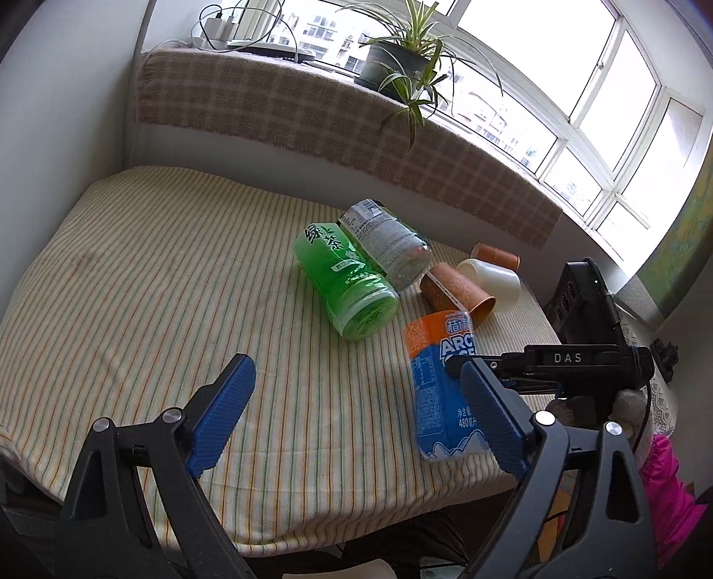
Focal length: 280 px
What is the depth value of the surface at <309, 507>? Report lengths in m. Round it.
approximately 0.15 m
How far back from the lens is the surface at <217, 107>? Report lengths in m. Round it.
approximately 0.34 m
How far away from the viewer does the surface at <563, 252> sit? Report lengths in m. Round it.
approximately 0.65 m
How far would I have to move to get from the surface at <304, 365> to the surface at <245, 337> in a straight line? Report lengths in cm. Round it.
approximately 6 cm
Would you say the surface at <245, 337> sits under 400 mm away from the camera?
yes
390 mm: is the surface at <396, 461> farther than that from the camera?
no
